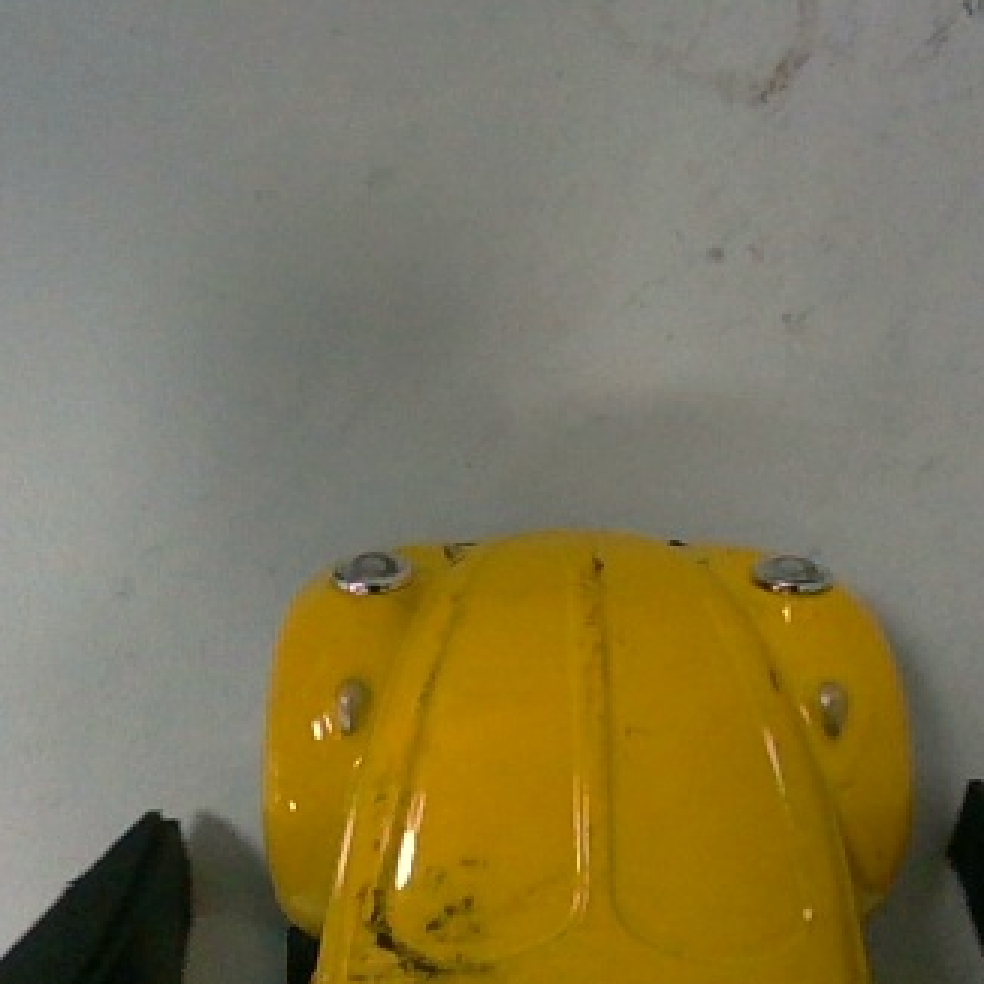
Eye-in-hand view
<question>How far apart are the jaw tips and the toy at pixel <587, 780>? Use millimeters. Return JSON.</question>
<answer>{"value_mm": 25}</answer>
